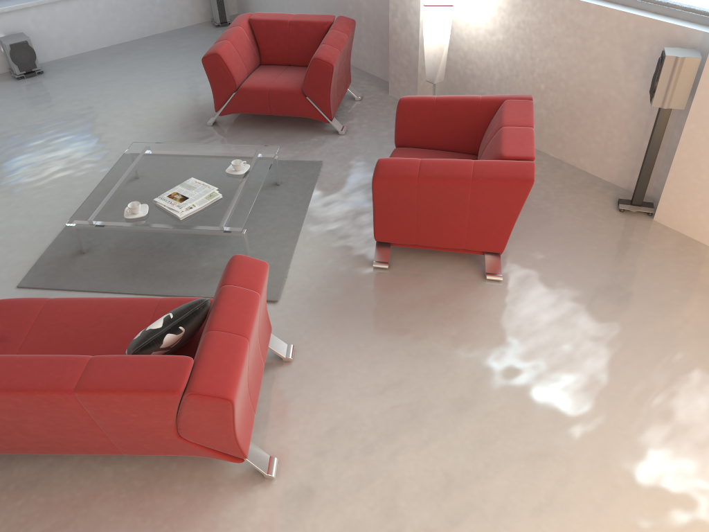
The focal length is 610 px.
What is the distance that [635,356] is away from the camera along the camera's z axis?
10.8 feet

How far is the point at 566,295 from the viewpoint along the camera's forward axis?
368cm

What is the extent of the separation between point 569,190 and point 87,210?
11.2 feet

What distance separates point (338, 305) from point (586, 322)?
56.3 inches

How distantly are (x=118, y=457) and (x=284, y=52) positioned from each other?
13.1ft

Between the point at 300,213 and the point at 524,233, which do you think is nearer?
the point at 524,233

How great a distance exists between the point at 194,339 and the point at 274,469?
2.36ft

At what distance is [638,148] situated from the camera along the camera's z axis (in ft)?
14.2

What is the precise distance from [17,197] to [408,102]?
3.08 m

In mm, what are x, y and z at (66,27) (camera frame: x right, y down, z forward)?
(-3249, -2694, 6934)

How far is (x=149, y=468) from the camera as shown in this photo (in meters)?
2.86

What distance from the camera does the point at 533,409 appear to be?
304cm

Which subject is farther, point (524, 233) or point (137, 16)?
point (137, 16)

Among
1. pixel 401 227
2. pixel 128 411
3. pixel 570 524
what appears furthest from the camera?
pixel 401 227

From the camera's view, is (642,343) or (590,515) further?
(642,343)

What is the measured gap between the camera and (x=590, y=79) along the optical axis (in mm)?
4401

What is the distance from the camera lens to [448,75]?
5520 millimetres

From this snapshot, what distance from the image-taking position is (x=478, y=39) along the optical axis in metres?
5.07

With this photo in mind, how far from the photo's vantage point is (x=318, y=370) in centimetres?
329

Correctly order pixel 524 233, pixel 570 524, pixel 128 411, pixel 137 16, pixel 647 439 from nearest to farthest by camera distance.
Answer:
pixel 128 411, pixel 570 524, pixel 647 439, pixel 524 233, pixel 137 16

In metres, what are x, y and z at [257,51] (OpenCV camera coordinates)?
(-0.90, -1.99, 5.69)

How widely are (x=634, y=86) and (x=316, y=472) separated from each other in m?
3.28

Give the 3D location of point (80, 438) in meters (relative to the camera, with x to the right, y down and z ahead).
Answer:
(-1.15, 0.72, 2.59)
